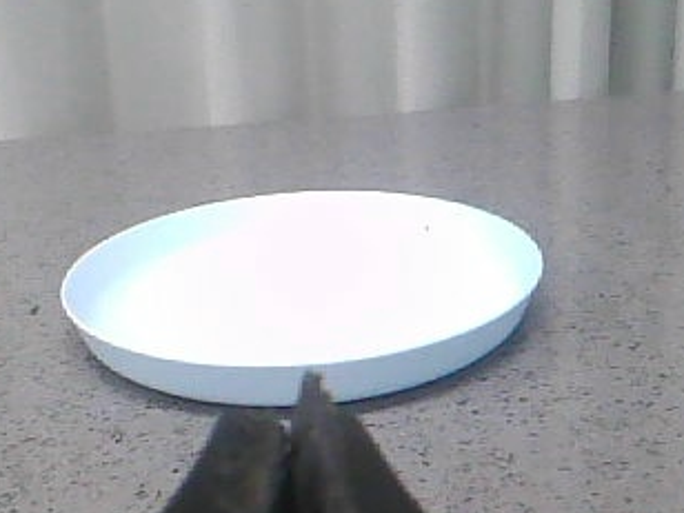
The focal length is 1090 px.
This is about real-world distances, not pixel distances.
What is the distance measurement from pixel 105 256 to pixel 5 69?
32.4 cm

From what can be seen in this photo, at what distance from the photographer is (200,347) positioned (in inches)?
15.74

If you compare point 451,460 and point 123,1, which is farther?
point 123,1

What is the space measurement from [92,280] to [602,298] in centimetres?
20.2

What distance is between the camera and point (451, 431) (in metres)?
0.338

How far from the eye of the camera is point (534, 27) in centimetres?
75.8

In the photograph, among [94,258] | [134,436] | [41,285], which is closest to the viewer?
[134,436]

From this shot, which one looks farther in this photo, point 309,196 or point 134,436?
point 309,196

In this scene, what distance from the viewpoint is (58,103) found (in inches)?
29.22

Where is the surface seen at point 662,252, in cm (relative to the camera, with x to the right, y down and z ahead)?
(13.7, -0.2, 47.4)

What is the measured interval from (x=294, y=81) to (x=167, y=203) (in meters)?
0.204

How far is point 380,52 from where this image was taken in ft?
2.475

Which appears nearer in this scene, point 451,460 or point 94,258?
point 451,460

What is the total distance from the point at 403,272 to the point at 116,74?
1.182ft

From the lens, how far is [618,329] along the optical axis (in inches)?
15.87

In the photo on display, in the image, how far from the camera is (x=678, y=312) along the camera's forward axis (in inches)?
16.33

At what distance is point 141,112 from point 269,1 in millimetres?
118

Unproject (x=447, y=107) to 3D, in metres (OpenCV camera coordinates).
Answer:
(0.074, -0.104, 0.764)

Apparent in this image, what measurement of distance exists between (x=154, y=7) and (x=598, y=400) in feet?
1.570

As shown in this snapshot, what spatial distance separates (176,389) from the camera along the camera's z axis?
359mm

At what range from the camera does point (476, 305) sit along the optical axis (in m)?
0.420

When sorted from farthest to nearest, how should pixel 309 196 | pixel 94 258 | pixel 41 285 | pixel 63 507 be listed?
pixel 309 196 → pixel 41 285 → pixel 94 258 → pixel 63 507

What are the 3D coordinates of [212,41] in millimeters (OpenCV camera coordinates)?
(-88, -145, 728)
